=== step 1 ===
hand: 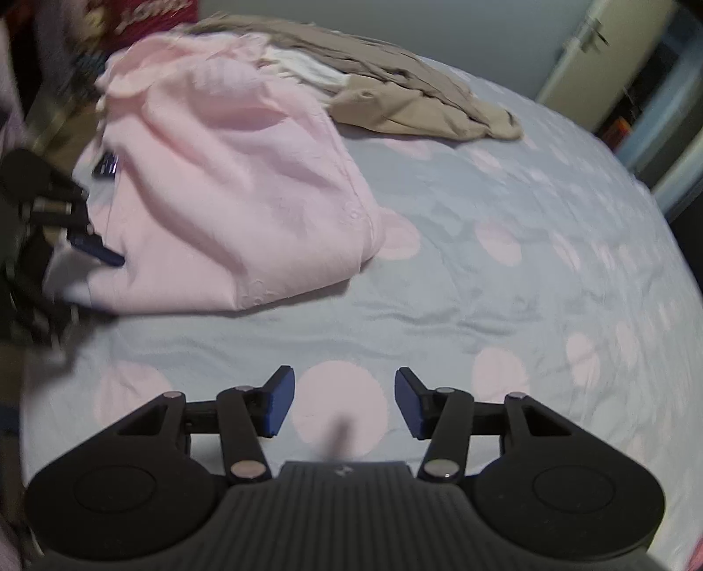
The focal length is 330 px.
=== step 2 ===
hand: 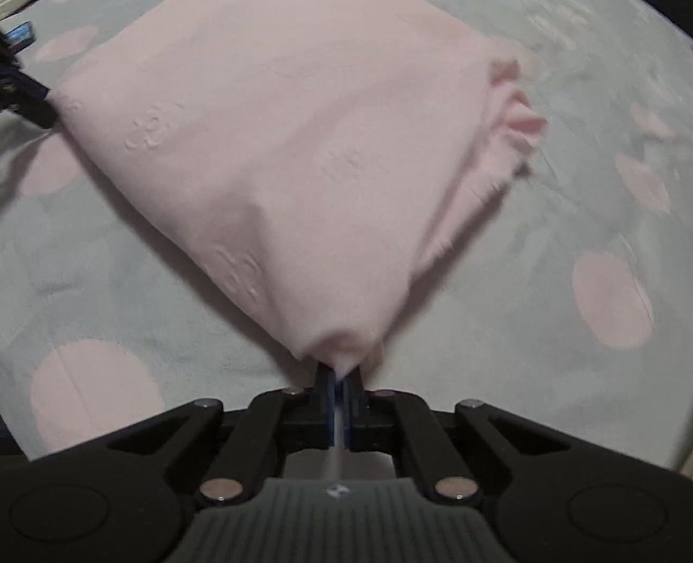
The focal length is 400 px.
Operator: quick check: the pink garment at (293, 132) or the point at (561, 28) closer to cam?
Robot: Going with the pink garment at (293, 132).
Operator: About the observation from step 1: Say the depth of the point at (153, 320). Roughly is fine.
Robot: The depth is 21 centimetres.
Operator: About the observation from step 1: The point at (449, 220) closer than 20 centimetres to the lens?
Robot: No.
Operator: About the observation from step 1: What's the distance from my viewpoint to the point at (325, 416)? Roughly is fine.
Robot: Looks like 21 centimetres.
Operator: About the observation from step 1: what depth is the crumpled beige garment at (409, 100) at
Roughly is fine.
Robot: Roughly 38 centimetres.
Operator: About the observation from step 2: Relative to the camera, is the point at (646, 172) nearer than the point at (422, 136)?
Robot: No.
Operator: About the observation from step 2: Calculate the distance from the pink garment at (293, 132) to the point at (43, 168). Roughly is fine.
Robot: I'd say 19 centimetres.
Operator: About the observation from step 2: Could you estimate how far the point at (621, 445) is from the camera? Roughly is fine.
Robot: Somewhere near 17 centimetres.
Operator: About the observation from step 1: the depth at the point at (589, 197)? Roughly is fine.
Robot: Maybe 57 centimetres.
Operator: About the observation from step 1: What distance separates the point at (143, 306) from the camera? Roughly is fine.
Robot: That's 21 centimetres.
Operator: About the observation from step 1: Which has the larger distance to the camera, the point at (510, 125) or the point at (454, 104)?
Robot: I'd go with the point at (510, 125).
